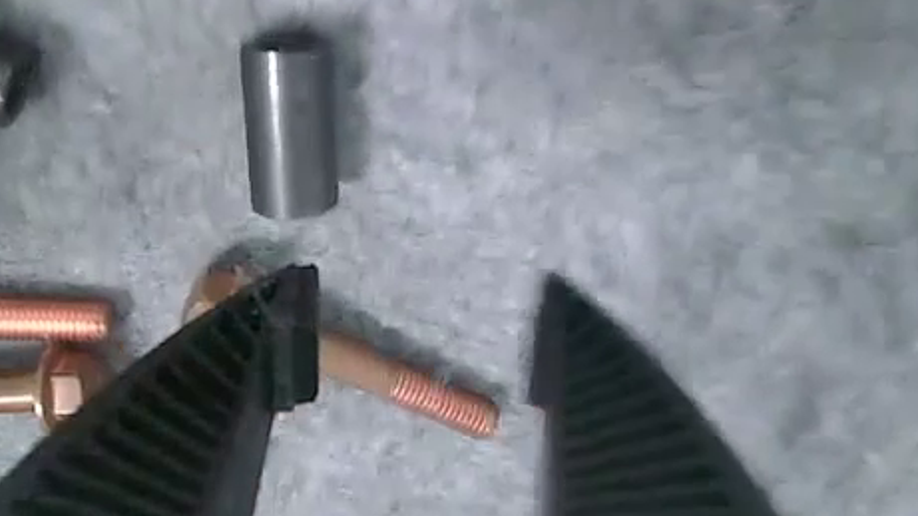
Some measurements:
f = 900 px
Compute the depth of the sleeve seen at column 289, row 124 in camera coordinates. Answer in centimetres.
17.0 centimetres.
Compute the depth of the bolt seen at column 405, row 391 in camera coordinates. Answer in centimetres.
19.9 centimetres.
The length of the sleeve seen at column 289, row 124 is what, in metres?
0.039 metres.
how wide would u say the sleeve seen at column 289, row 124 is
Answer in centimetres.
1.7 centimetres.
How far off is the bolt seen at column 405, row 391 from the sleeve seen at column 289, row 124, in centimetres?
6.8 centimetres.
